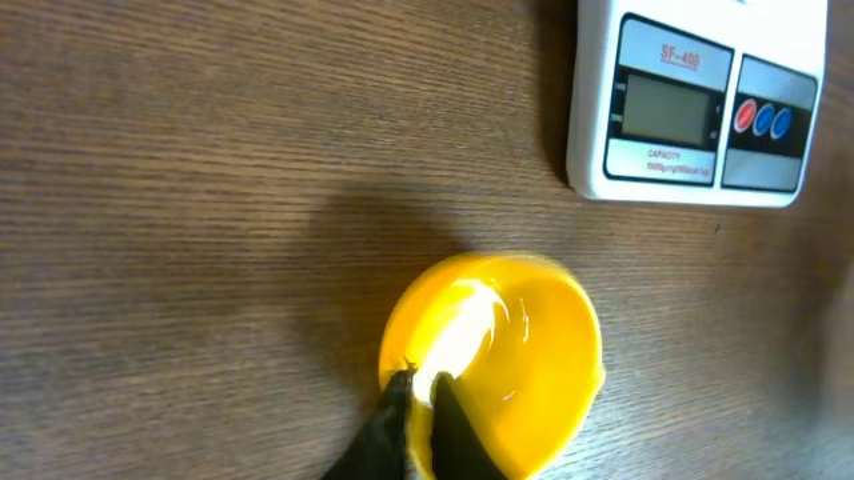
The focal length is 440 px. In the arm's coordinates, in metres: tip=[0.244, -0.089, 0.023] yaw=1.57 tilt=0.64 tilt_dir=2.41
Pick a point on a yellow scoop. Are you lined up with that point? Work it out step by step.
Yellow scoop: at (494, 324)
Going straight down, the gripper lands at: (367, 353)
Error right in the picture ≈ 0.039 m
Error up in the picture ≈ 0.007 m
Picture right, in the arm's axes = (cos(yaw), sin(yaw)) = (cos(1.57), sin(1.57)) = (0.001, 1.000)
Picture up, in the arm's axes = (-sin(yaw), cos(yaw)) = (-1.000, 0.001)
Move = error right × picture right + error up × picture up = 0.039 × (0.001, 1.000) + 0.007 × (-1.000, 0.001) = (-0.007, 0.039) m
Goal = tip + move = (0.244, -0.089) + (-0.007, 0.039) = (0.237, -0.050) m
Distance to move = √((-0.007)² + 0.039²) = 0.040 m
Lined up (within 0.02 m)? 0.040 ≥ 0.02, so no
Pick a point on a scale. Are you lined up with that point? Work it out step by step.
Scale: at (698, 82)
Going straight down, the gripper lands at: (367, 353)
Error right in the picture ≈ 0.126 m
Error up in the picture ≈ 0.097 m
Picture right, in the arm's axes = (cos(yaw), sin(yaw)) = (cos(1.57), sin(1.57)) = (0.001, 1.000)
Picture up, in the arm's axes = (-sin(yaw), cos(yaw)) = (-1.000, 0.001)
Move = error right × picture right + error up × picture up = 0.126 × (0.001, 1.000) + 0.097 × (-1.000, 0.001) = (-0.097, 0.126) m
Goal = tip + move = (0.244, -0.089) + (-0.097, 0.126) = (0.147, 0.037) m
Distance to move = √((-0.097)² + 0.126²) = 0.159 m
Lined up (within 0.02 m)? 0.159 ≥ 0.02, so no
